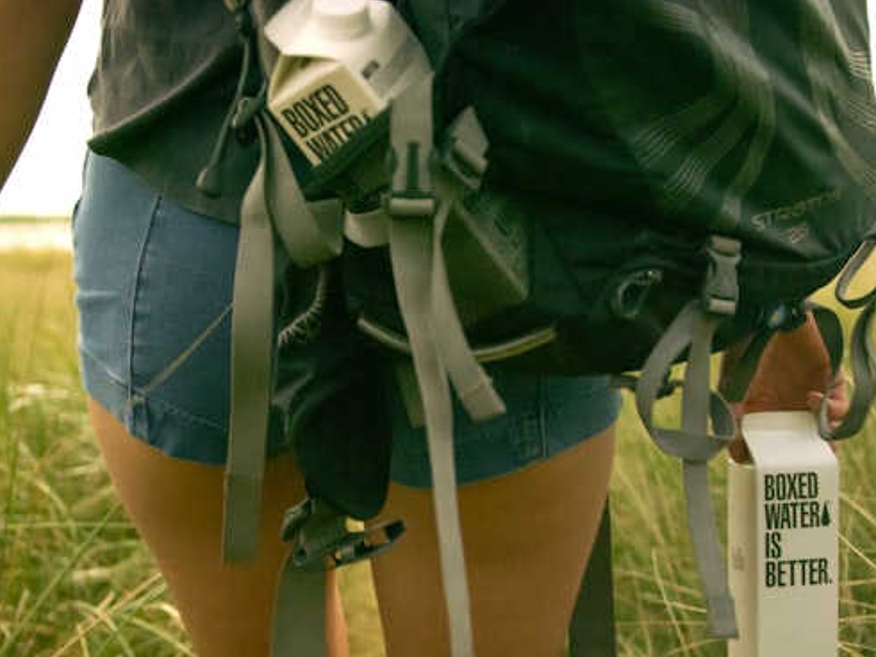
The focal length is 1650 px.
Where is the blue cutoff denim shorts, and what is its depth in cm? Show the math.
Position in the image: (188, 341)
Edge pixels: (75, 277), (552, 454)
Span in the image = sqrt((552 - 75)^2 + (454 - 277)^2) = 509 px
True span ≈ 36.2 cm
Depth = focal length * true span / span in the image = 1650 * 36.2 / 509 = 117.3 cm
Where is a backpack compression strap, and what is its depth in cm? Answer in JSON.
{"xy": [434, 349], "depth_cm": 97.3}
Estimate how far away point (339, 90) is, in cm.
93.9
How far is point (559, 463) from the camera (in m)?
1.20
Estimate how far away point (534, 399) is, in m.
1.16
